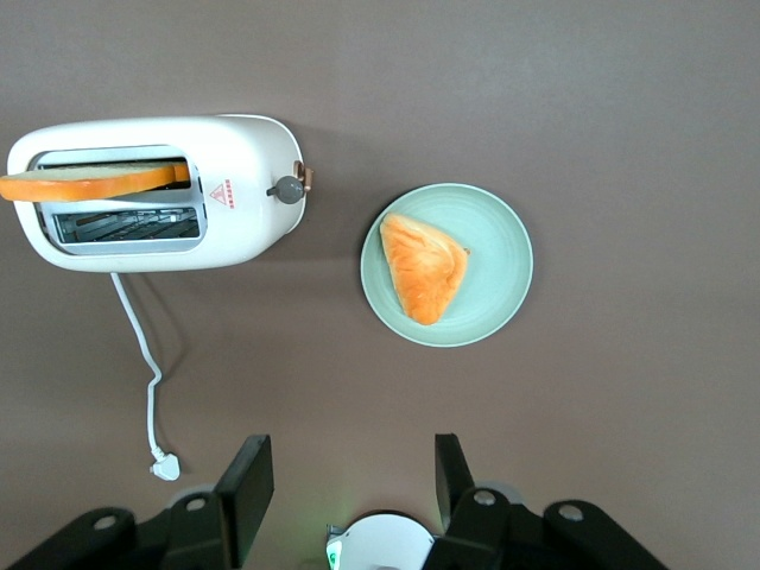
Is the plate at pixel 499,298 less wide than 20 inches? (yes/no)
Yes

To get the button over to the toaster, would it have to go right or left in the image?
Left

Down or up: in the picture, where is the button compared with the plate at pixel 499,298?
Up

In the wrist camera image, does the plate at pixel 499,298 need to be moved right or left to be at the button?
Left

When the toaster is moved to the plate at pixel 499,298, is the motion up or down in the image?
Down

